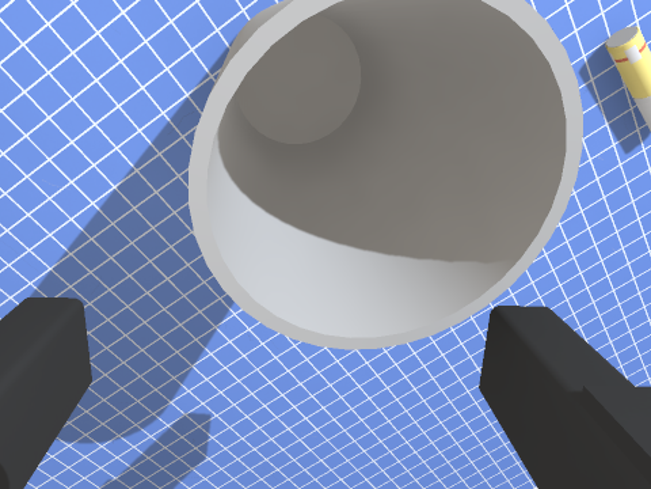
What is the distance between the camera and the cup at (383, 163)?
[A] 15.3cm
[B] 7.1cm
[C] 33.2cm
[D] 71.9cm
A

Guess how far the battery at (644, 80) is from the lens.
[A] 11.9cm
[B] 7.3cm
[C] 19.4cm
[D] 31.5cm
C

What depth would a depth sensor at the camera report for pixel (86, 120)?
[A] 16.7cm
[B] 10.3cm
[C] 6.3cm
A

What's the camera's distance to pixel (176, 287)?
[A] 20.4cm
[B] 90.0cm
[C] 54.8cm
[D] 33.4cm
A

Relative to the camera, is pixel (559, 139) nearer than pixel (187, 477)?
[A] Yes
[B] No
A

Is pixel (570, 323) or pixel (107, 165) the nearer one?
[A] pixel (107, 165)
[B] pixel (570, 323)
A

